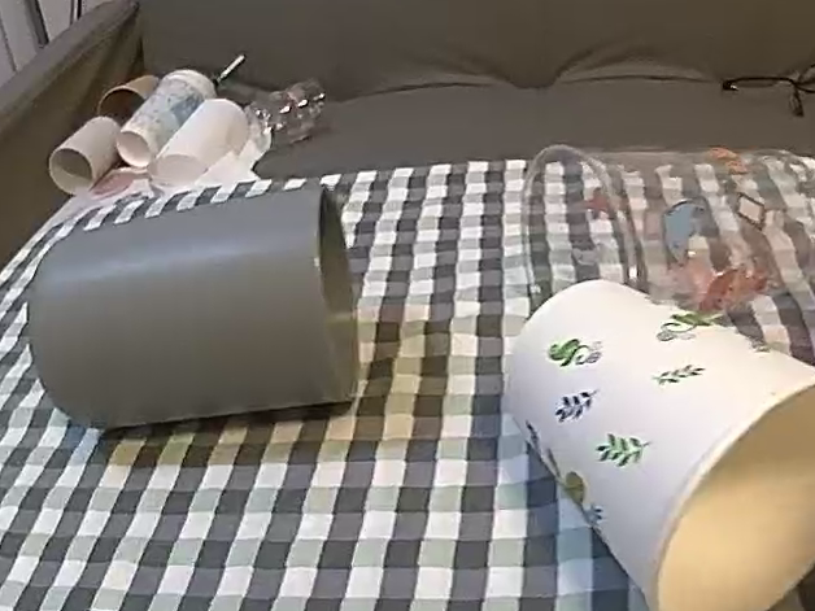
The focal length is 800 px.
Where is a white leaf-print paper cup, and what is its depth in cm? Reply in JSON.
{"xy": [711, 458], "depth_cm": 15.0}
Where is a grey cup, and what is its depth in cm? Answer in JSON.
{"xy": [214, 306], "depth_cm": 22.5}
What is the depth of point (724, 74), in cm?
99.8
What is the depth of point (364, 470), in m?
0.244
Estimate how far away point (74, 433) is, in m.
0.267
